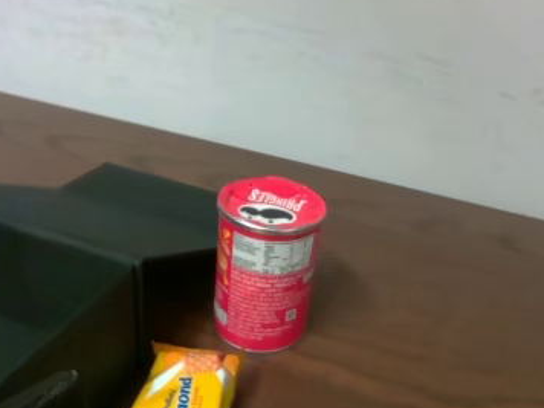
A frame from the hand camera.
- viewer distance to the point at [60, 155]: 0.568m
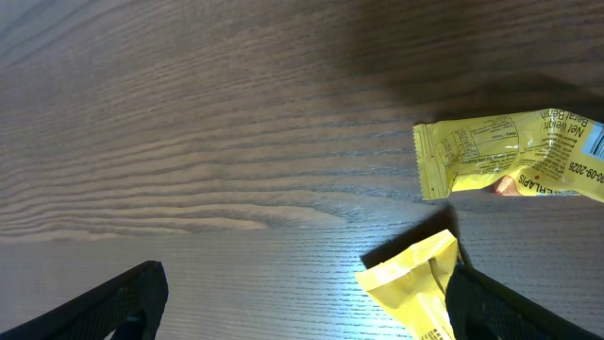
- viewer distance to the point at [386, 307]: 0.183m
